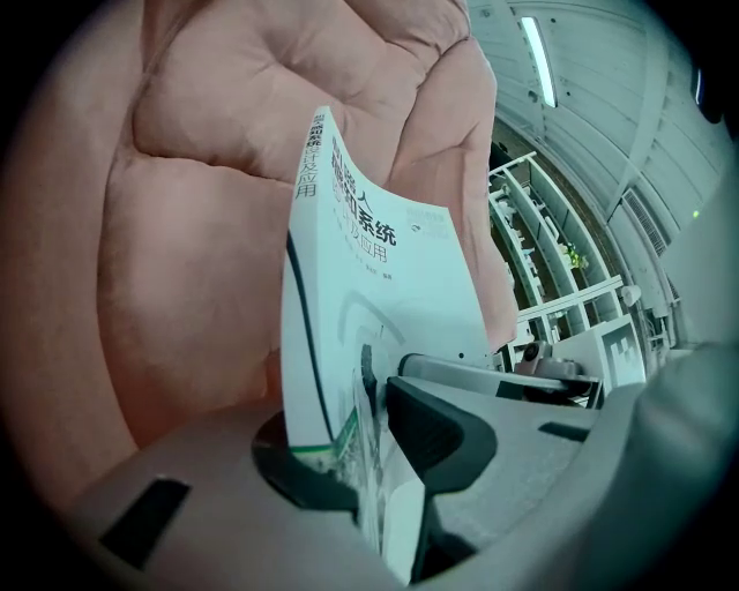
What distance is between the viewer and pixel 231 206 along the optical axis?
124 millimetres

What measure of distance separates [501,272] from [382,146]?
0.968ft

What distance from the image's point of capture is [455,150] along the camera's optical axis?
25.5cm

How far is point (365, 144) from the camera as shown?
215mm

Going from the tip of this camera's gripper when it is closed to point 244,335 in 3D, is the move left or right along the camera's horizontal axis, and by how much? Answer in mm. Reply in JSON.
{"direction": "left", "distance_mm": 112}

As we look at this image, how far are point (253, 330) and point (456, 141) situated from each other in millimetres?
432

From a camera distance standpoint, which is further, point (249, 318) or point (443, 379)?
point (249, 318)

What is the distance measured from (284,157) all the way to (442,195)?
0.798 feet

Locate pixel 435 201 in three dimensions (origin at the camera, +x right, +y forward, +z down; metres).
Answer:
(0.108, 0.263, -0.159)

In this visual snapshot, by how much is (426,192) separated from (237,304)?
31.3cm

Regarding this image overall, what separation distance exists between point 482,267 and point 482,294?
45mm

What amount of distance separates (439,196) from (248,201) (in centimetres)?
27.6

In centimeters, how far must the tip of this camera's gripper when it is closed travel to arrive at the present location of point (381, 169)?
31.0

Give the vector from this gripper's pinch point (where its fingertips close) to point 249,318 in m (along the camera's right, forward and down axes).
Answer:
(-0.111, 0.020, -0.035)

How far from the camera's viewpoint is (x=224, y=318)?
11.0cm

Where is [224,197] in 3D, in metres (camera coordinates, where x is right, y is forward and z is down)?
(-0.134, 0.118, -0.089)

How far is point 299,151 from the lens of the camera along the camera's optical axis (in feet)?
0.55

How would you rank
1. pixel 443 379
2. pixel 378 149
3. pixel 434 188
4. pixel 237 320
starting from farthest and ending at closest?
pixel 434 188
pixel 378 149
pixel 237 320
pixel 443 379

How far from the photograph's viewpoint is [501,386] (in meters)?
0.08

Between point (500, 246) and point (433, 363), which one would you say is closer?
point (433, 363)

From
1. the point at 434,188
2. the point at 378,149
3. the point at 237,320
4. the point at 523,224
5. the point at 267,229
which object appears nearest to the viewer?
the point at 237,320

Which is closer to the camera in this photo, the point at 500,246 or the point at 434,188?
the point at 434,188

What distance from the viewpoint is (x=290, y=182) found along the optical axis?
0.20m

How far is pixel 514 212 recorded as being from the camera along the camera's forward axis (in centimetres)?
188.6

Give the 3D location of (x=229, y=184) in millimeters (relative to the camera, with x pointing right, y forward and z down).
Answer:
(-137, 123, -108)

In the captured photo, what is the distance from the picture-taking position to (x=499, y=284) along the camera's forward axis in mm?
260
